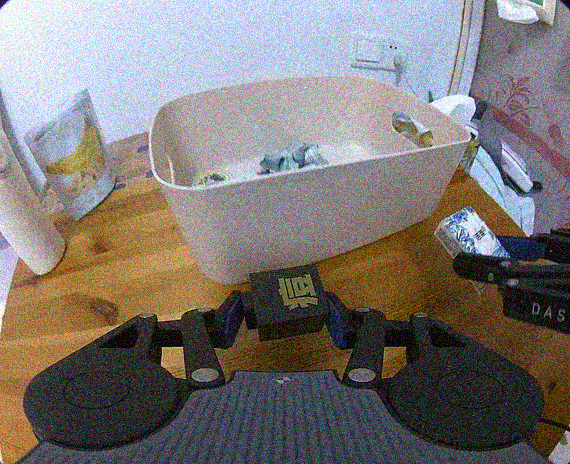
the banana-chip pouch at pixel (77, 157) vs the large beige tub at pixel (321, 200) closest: the large beige tub
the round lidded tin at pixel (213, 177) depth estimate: 0.305 metres
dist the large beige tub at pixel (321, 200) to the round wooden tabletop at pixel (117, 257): 0.228 metres
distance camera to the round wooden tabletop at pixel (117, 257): 0.253 metres
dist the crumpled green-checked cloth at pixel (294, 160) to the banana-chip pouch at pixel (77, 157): 0.292 metres
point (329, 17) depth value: 0.419 metres
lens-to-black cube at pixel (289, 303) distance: 0.128 metres
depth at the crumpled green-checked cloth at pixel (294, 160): 0.314 metres
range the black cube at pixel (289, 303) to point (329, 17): 0.578 metres
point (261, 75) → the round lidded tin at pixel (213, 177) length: 0.316 metres
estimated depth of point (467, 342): 0.065 metres
